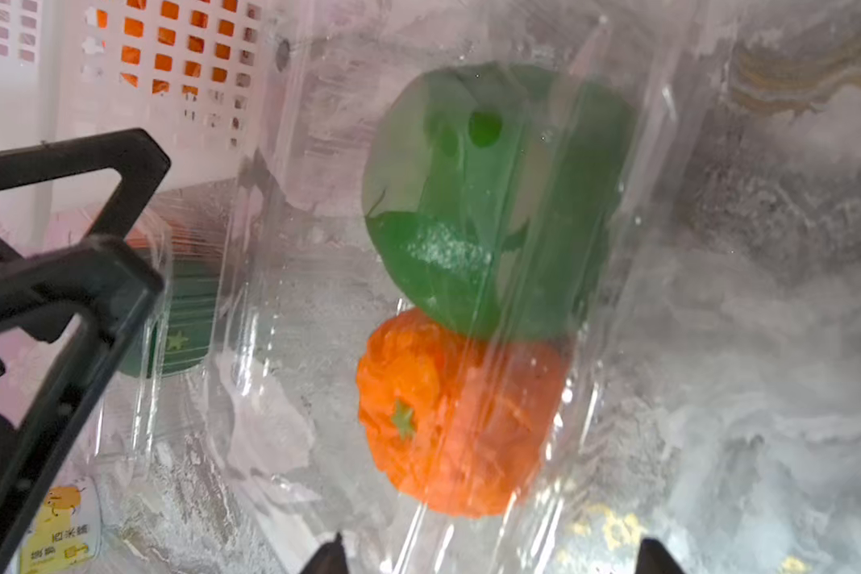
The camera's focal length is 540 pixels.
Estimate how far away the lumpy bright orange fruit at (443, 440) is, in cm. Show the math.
Actual size ≈ 4.6 cm
Opposite edges: (427, 504), (470, 339)
Size in pixels = √((470 − 427)² + (504 − 339)²) = 171 px
Distance from the camera = focal length × actual size ÷ size in pixels = 540 × 4.6 ÷ 171 = 14.5 cm
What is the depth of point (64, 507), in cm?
51.0
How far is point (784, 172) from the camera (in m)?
0.13
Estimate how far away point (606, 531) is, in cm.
16.6
